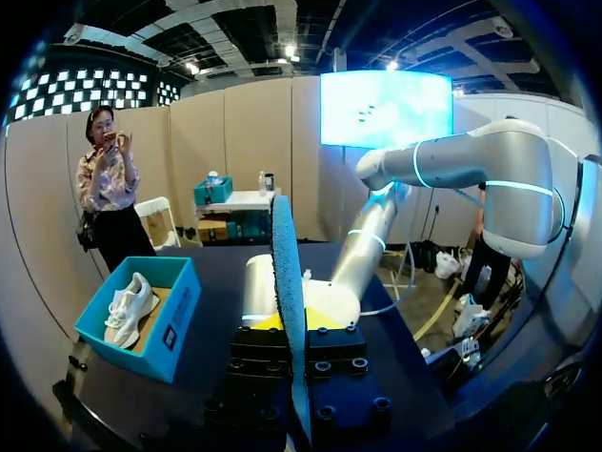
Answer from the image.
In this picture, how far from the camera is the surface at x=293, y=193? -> approximately 209.9 centimetres
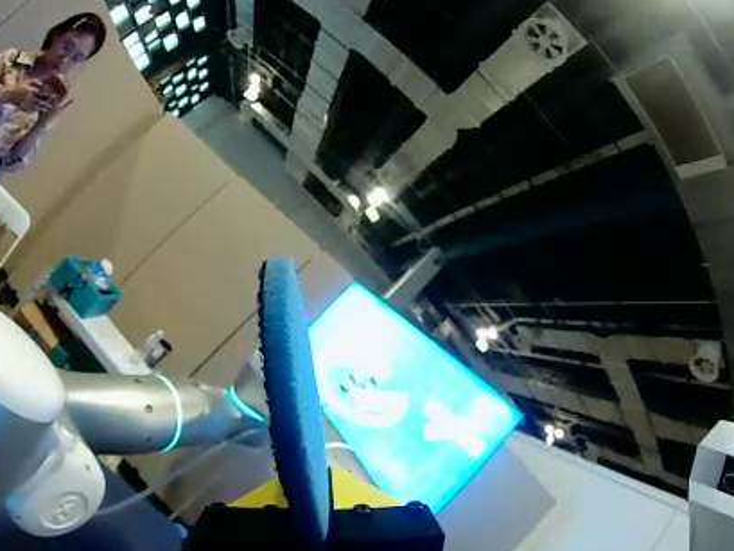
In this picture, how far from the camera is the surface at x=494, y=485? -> approximately 212.1 centimetres
